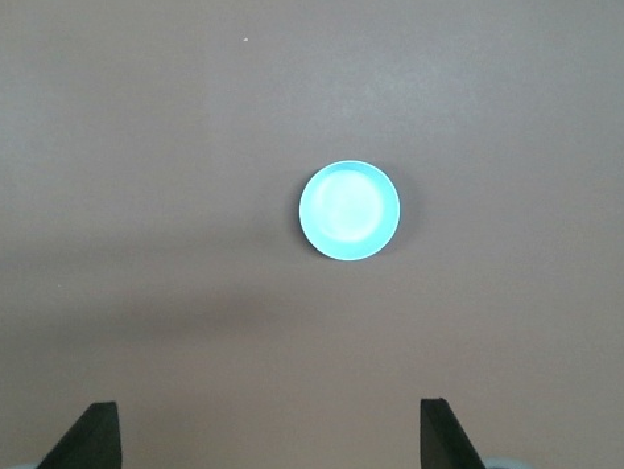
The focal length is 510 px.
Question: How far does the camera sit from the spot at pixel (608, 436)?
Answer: Roughly 70.7 cm.

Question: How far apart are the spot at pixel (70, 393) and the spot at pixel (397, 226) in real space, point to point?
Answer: They're about 49.3 cm apart.

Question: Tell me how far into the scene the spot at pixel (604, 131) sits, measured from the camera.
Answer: About 63.7 cm.

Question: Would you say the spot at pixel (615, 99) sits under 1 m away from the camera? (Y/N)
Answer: Y

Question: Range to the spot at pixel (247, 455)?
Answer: Somewhere near 70.8 cm.

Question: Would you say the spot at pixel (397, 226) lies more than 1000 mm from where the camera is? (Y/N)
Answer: N

